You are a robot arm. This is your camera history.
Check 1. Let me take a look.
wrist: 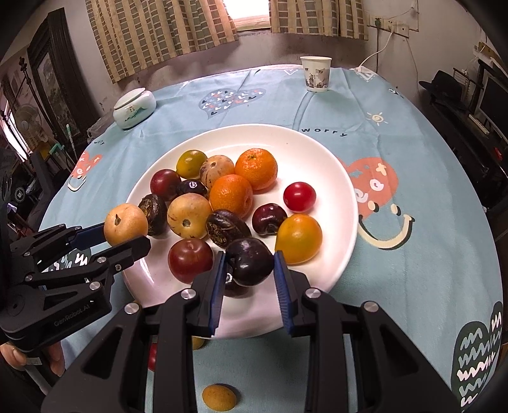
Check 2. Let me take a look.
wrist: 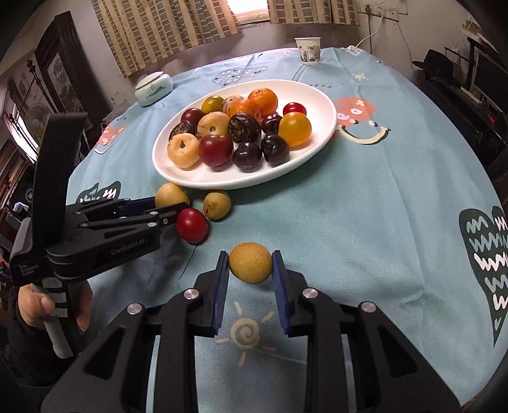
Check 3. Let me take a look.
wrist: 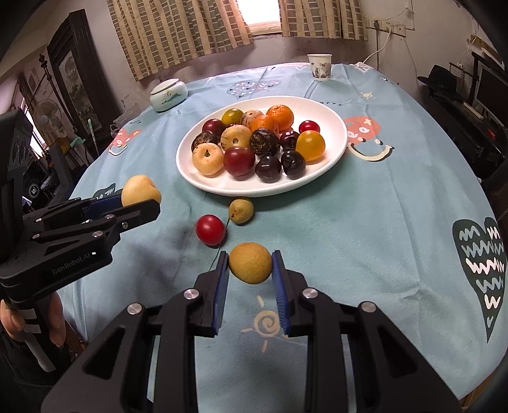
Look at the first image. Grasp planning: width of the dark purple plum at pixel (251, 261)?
27 mm
